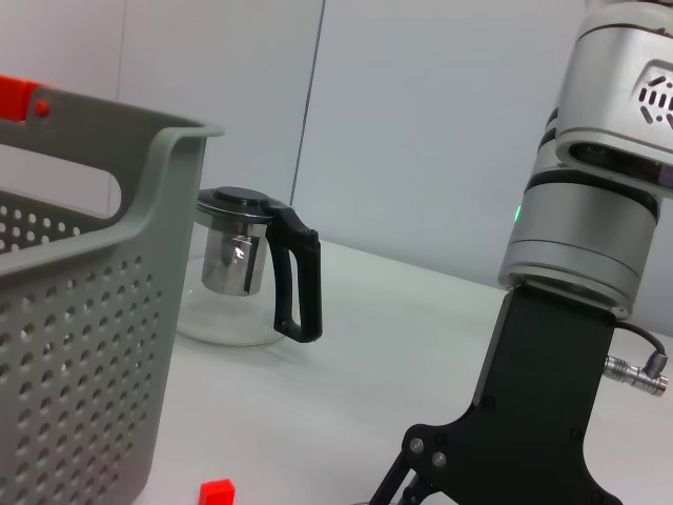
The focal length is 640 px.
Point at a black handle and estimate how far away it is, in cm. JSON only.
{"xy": [288, 236], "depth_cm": 50.8}
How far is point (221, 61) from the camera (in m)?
0.73
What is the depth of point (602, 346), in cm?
27.0
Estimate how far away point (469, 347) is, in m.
0.64
